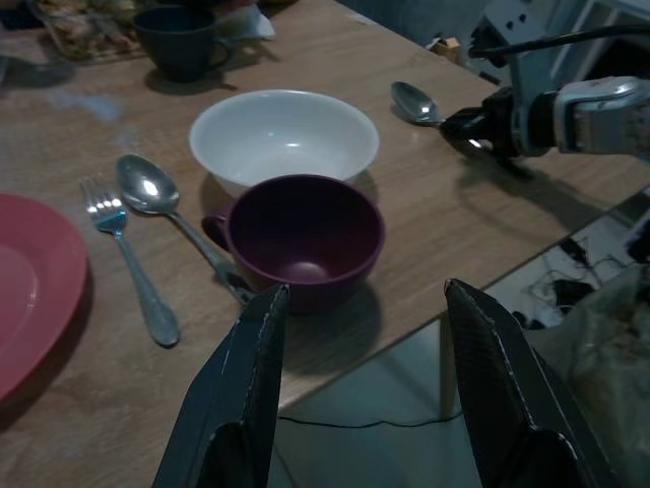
Between the point at x=622, y=118 and the point at x=534, y=124, the object deeper in the scene is the point at x=534, y=124.
The estimated depth of the point at x=564, y=179 from the camera is 41.2 centimetres.
Depth-wise, of the point at x=51, y=248 and the point at x=59, y=202, the nearer is the point at x=51, y=248.
The range offset of the point at x=354, y=97 beyond the point at x=33, y=161 is 12.9 centimetres.
A string stretched from the point at x=59, y=202 to the point at x=564, y=179 would measure 46.9 centimetres.
